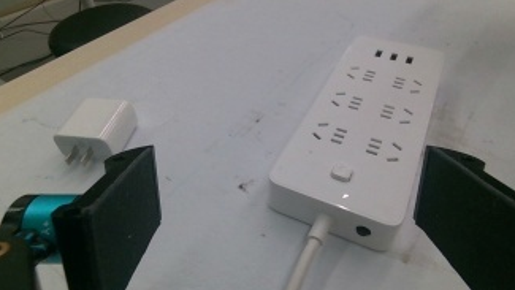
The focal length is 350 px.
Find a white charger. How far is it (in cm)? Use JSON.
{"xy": [92, 137], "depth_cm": 25.8}
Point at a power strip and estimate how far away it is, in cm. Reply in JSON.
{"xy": [344, 171], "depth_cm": 22.0}
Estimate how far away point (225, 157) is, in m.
0.277
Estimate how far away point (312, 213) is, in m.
0.219
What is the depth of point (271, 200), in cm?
23.1
